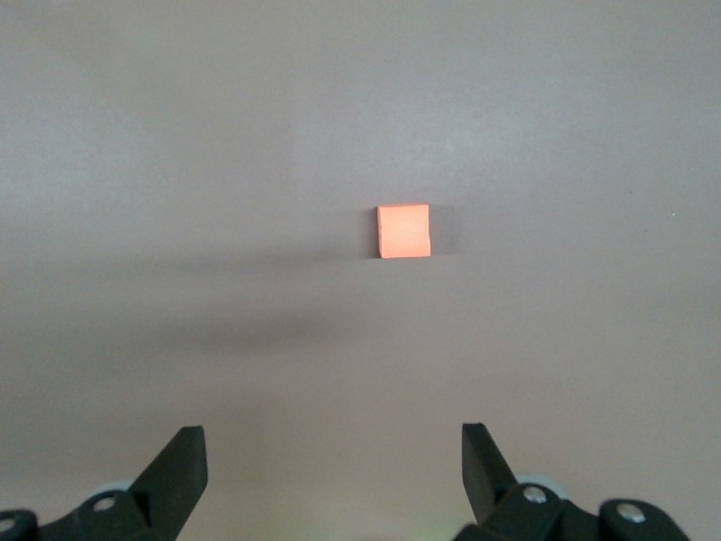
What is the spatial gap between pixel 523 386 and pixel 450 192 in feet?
0.958

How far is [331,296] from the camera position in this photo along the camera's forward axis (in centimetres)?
59.5

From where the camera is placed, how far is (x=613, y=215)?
570mm

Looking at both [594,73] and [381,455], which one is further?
[381,455]

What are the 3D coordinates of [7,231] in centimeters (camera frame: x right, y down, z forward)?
(-48.2, -5.5, 58.4)

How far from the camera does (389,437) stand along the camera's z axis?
630 mm

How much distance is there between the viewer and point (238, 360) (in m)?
0.613

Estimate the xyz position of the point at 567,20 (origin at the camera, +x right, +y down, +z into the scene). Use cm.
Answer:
(24.9, -30.7, 52.8)

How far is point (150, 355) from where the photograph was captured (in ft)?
2.014

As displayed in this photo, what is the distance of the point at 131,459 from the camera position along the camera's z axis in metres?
0.642

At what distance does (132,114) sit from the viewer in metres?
0.555

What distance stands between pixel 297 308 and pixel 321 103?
27.0cm

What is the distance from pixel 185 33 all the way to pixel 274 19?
4.43 inches

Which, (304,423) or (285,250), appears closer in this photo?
(285,250)

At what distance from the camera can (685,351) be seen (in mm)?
602

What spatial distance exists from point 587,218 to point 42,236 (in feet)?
2.398

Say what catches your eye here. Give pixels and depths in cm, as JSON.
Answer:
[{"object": "orange block", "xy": [403, 232], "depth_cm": 55.4}]
